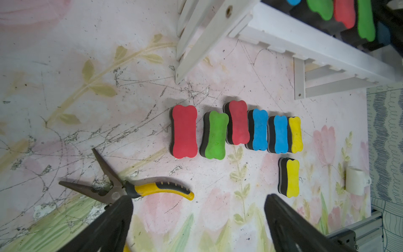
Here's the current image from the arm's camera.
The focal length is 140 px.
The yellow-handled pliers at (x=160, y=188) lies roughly one hundred fourteen millimetres from the fingertips.
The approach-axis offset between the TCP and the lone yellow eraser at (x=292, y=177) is one hundred forty-nine millimetres.
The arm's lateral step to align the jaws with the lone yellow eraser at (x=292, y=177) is one hundred ninety-two millimetres to the right.
